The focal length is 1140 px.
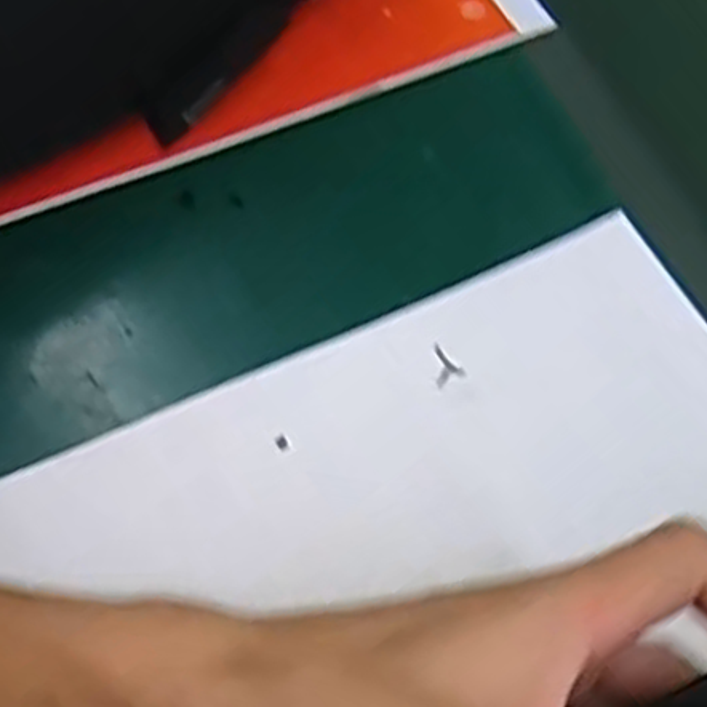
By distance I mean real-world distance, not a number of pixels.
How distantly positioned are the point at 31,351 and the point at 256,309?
0.327ft

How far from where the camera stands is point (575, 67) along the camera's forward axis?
0.602 metres

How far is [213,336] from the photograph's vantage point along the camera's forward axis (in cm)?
48.9

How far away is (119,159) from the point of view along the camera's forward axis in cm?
52.4

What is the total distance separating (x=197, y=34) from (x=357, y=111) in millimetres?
93

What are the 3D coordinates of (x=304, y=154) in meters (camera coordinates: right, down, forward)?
(-0.024, -0.094, 0.543)

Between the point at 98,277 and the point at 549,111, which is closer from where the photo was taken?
the point at 98,277

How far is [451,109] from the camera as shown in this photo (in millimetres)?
566

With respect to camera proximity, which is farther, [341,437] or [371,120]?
[371,120]

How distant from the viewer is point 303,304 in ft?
1.639

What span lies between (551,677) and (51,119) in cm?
33.9

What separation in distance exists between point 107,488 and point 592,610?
0.237 metres

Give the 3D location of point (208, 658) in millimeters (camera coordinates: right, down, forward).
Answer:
(-34, 72, 266)

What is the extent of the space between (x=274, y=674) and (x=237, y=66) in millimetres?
346

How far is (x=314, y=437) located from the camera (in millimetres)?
475

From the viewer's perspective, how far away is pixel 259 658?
265mm

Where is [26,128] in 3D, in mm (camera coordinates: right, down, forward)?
(-143, -98, 488)

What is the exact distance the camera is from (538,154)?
554 millimetres

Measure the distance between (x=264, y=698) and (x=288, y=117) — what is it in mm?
355

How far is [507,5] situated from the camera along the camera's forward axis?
0.594m
